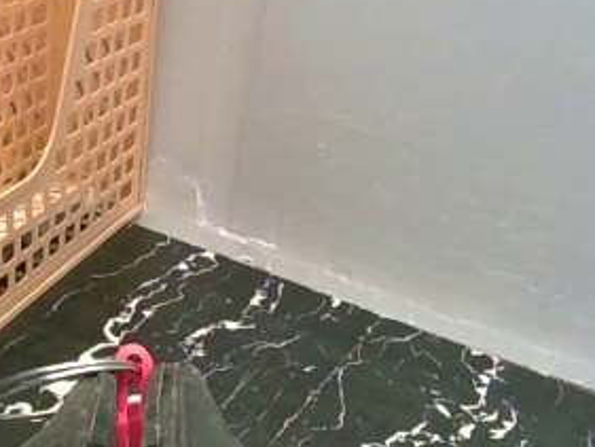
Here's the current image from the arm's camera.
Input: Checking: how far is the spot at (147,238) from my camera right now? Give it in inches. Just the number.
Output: 25.3
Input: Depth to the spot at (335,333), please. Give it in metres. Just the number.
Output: 0.561
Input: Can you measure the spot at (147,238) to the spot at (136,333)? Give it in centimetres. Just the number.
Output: 13.2
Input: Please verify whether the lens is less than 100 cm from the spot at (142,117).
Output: Yes
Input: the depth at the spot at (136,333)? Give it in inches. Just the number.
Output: 20.7
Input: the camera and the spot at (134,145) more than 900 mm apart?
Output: No
